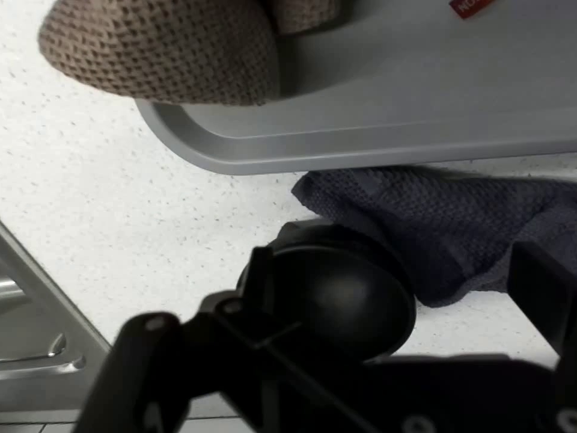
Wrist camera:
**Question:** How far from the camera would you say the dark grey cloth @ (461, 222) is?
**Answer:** 11.1 inches.

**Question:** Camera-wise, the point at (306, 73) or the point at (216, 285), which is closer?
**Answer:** The point at (306, 73).

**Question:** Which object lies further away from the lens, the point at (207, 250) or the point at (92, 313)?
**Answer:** The point at (92, 313).

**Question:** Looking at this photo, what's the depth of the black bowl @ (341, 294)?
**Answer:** 13.6 inches.

